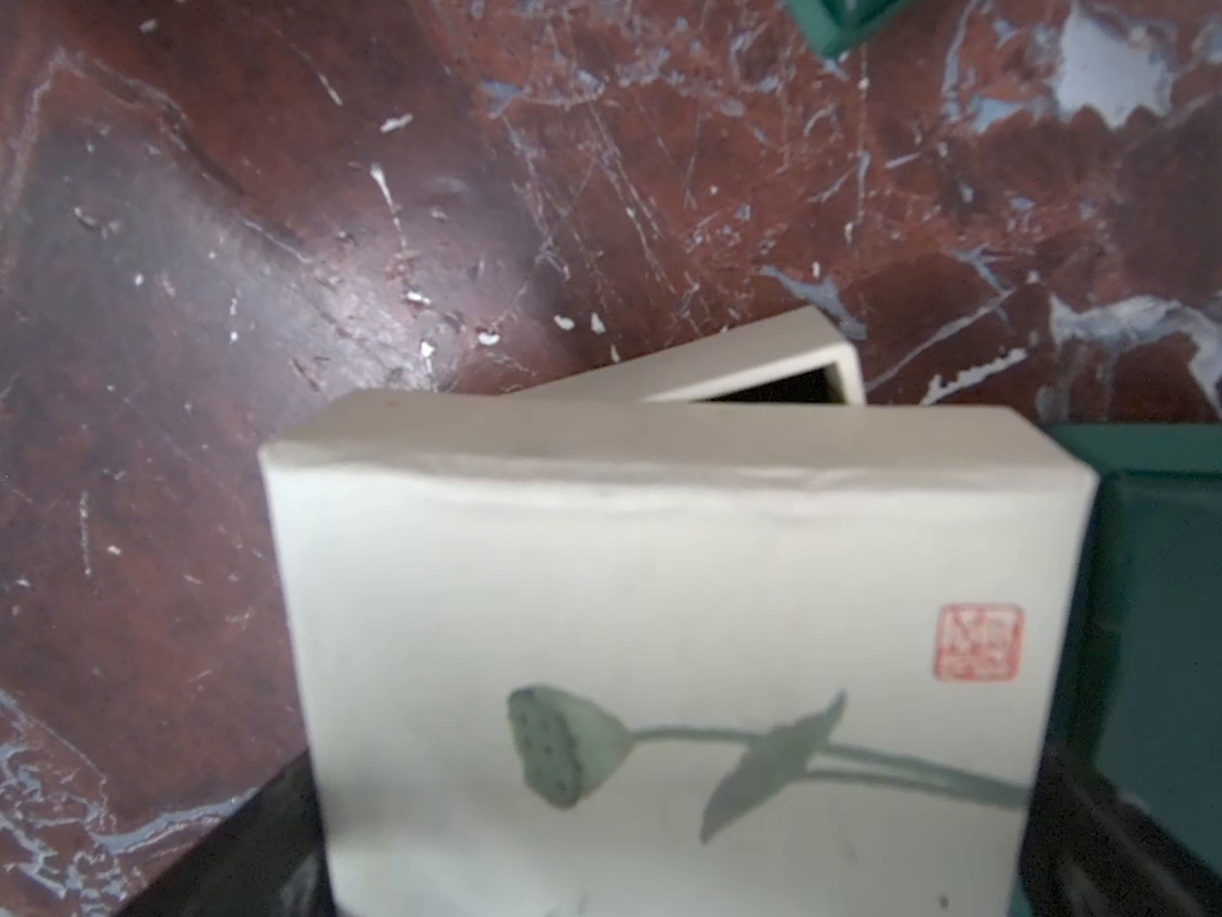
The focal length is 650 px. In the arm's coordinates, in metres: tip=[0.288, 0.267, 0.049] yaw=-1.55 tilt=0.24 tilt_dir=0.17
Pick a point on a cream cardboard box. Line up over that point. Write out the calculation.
Cream cardboard box: at (674, 644)
Where the gripper would land: (685, 760)
Gap right in the image ≈ -0.001 m
Gap up in the image ≈ 0.029 m
Image right, in the arm's axes = (cos(yaw), sin(yaw)) = (cos(-1.55), sin(-1.55)) = (0.021, -1.000)
Image up, in the arm's axes = (-sin(yaw), cos(yaw)) = (1.000, 0.021)
Move = gap right × image right + gap up × image up = -0.001 × (0.021, -1.000) + 0.029 × (1.000, 0.021) = (0.029, 0.002) m
New position = tip + move = (0.288, 0.267) + (0.029, 0.002) = (0.317, 0.269) m
Length of the move = √(0.029² + 0.002²) = 0.029 m
Lined up already (within 0.02 m)? 0.029 ≥ 0.02, so no
